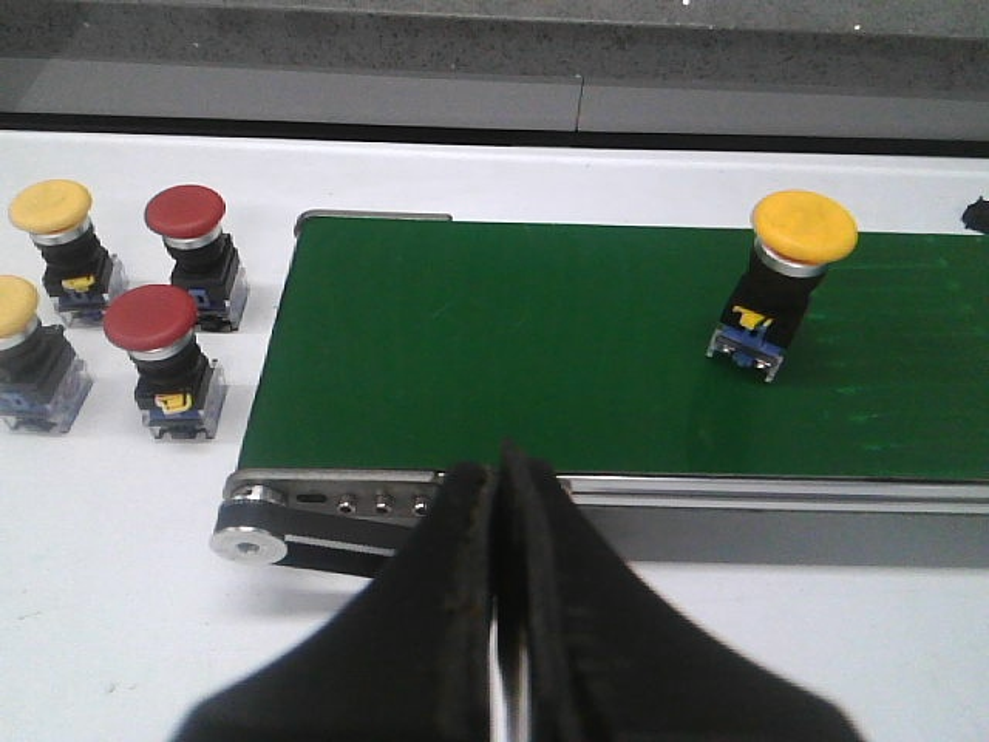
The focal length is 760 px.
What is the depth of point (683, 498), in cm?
30.1
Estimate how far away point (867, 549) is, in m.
0.347
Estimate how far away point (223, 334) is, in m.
0.424
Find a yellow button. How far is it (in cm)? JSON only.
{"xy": [801, 224], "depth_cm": 28.9}
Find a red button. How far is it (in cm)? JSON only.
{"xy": [183, 212], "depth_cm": 37.6}
